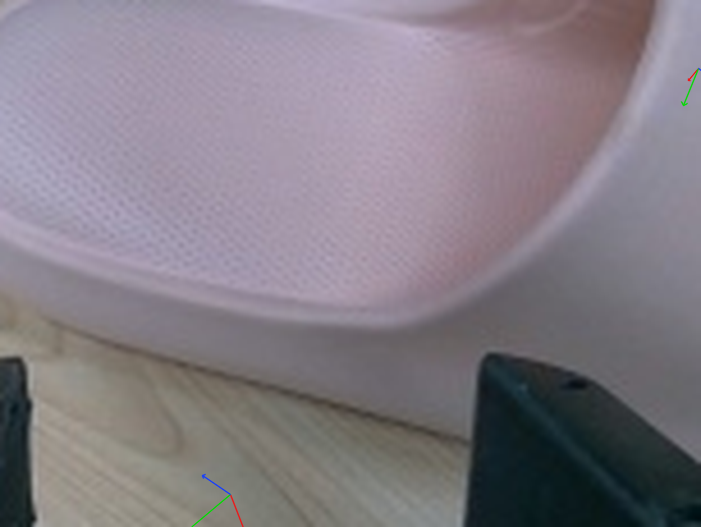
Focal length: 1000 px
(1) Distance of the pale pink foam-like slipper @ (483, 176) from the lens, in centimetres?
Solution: I'd say 21.8cm.
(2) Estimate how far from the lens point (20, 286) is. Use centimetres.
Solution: I'd say 21.1cm.
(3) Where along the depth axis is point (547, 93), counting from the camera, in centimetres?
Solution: Around 22.7cm.
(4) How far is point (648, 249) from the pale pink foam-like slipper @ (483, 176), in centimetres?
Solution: Looks like 5.3cm.
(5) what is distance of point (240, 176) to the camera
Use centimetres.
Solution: Estimated at 21.2cm.
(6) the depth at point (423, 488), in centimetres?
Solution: About 21.7cm from the camera.
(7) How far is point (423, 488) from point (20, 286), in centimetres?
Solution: About 9.8cm apart.
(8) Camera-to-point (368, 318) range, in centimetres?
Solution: Looks like 19.3cm.
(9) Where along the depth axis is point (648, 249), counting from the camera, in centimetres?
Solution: 17.2cm or so.
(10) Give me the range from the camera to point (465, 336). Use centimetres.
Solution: About 18.5cm from the camera.
